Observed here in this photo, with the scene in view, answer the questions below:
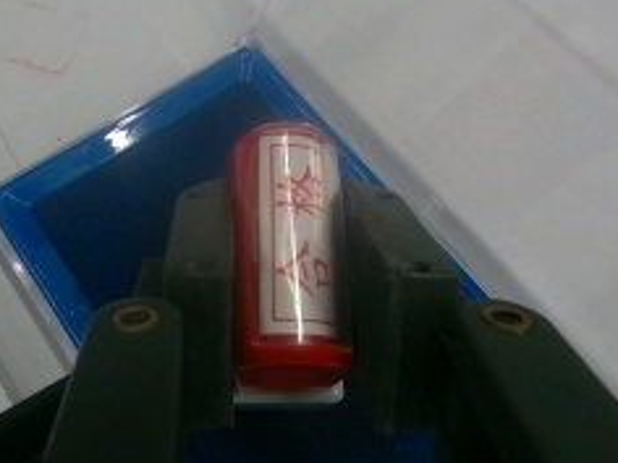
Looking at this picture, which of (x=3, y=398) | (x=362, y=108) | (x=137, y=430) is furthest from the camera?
(x=362, y=108)

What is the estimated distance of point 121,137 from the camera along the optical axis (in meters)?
0.140

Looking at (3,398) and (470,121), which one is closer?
(3,398)

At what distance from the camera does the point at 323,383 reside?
0.305 ft

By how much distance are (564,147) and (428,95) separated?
4.3 centimetres

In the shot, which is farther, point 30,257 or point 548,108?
point 548,108

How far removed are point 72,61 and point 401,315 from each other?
13.7 cm

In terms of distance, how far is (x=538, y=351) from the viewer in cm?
6.9

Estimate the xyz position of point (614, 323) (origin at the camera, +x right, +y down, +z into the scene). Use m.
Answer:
(0.080, 0.024, 0.163)

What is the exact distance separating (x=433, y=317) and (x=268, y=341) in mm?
24

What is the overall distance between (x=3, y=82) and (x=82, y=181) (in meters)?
0.053

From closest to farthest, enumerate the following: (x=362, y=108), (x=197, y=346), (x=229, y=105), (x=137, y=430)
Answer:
(x=137, y=430), (x=197, y=346), (x=229, y=105), (x=362, y=108)

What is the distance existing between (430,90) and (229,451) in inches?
4.82

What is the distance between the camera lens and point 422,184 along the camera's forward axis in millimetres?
169

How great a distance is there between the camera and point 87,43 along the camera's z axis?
168 mm

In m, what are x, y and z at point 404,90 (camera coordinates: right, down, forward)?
(0.029, -0.044, 0.180)

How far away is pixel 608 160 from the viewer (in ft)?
0.599

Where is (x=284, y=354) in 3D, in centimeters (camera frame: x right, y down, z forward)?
(-0.4, 1.8, 8.5)

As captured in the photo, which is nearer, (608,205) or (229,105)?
(229,105)

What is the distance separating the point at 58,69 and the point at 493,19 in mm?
143

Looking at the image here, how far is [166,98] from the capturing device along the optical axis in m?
0.147

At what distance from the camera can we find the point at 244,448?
0.391 feet

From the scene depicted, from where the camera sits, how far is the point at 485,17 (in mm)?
197
